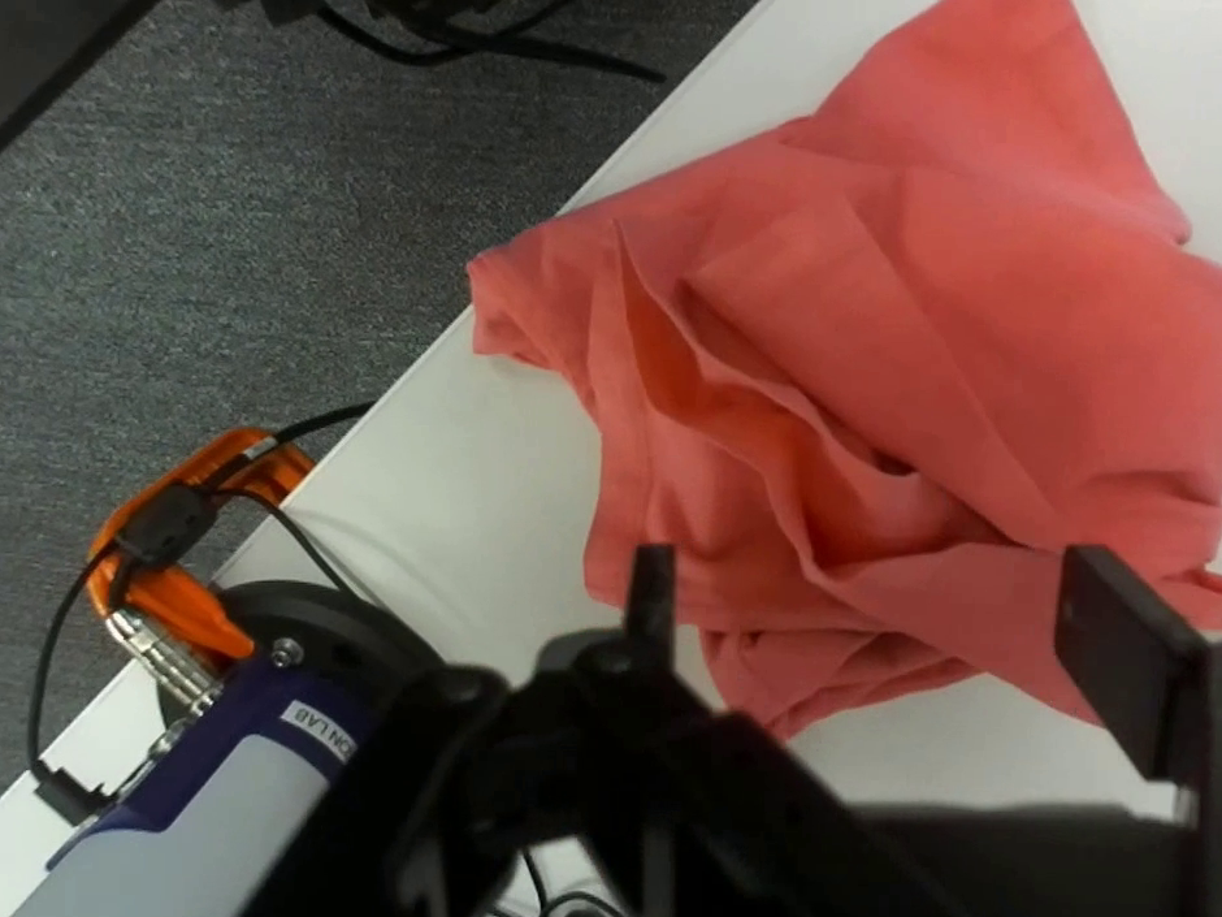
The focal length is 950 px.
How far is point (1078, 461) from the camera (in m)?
0.261
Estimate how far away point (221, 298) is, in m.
1.279
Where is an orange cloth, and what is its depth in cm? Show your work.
Position in the image: (892, 336)
Endpoints: (590, 591), (1197, 258)
Apparent size = √((1197 − 590)² + (591 − 258)²) = 692 px
Actual size ≈ 19.8 cm
Depth = focal length × actual size ÷ apparent size = 950 × 19.8 ÷ 692 = 27.2 cm
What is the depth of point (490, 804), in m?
0.112
